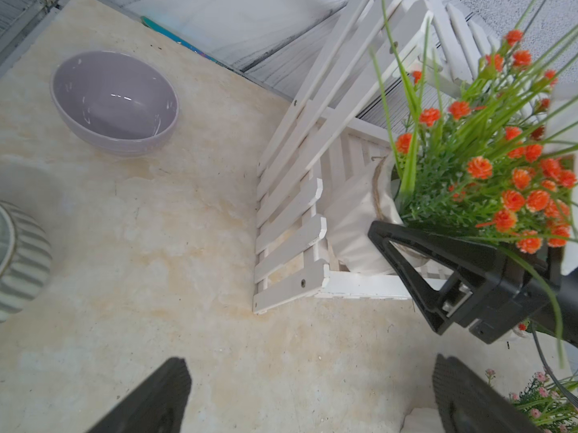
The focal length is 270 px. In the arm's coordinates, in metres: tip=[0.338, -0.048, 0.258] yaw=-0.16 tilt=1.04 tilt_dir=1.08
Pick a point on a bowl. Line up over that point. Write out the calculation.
Bowl: at (114, 98)
Going straight down, the gripper lands at: (193, 364)
Gap right in the picture ≈ -0.143 m
Gap up in the picture ≈ 0.268 m
Picture right, in the arm's axes = (cos(yaw), sin(yaw)) = (cos(-0.16), sin(-0.16)) = (0.987, -0.159)
Picture up, in the arm's axes = (-sin(yaw), cos(yaw)) = (0.159, 0.987)
Move = gap right × picture right + gap up × picture up = -0.143 × (0.987, -0.159) + 0.268 × (0.159, 0.987) = (-0.099, 0.287) m
New position = tip + move = (0.338, -0.048) + (-0.099, 0.287) = (0.239, 0.239) m
Distance to move = √((-0.099)² + 0.287²) = 0.304 m
Lined up to begin with (within 0.02 m)? 0.304 ≥ 0.02, so no
